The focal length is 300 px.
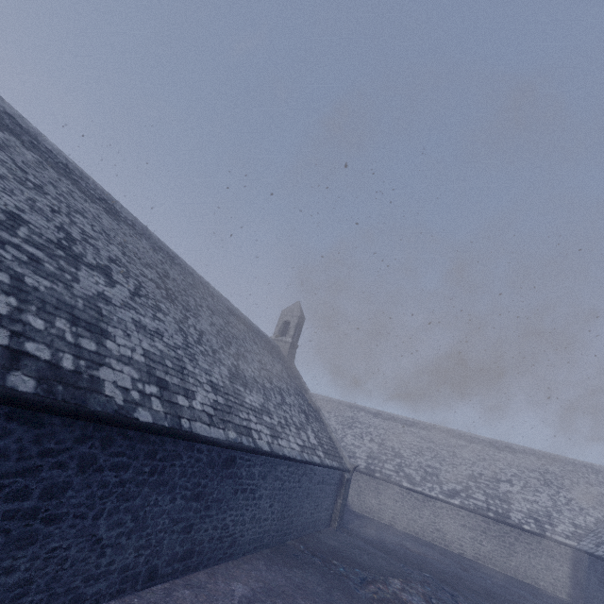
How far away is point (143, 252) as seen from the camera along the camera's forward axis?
10711mm

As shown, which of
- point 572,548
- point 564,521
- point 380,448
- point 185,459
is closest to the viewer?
point 185,459

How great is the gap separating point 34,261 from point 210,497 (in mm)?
6439

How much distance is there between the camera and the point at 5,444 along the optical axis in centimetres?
385

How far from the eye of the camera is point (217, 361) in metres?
10.1

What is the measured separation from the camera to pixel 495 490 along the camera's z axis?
75.5 ft

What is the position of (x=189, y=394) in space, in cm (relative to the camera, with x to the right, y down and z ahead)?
(-273, 225, 730)

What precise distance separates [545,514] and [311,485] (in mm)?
19426

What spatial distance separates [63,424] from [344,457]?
16799 millimetres

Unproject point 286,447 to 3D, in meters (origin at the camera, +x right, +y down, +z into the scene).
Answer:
(-0.56, 5.26, 10.90)

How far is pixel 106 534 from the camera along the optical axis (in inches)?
203

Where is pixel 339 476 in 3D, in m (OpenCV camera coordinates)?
(2.07, 9.67, 16.77)

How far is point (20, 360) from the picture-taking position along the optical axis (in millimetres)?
4070

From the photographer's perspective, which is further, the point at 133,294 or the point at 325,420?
the point at 325,420

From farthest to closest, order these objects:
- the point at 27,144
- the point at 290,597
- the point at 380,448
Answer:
the point at 380,448 > the point at 27,144 > the point at 290,597

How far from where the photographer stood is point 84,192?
959cm

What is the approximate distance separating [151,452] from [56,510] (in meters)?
1.55

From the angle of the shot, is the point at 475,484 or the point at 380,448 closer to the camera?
the point at 475,484

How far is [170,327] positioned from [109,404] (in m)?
3.77

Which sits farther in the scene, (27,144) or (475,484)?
(475,484)

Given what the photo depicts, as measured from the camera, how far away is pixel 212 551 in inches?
303

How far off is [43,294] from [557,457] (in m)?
36.4

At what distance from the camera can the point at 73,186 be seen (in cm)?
917
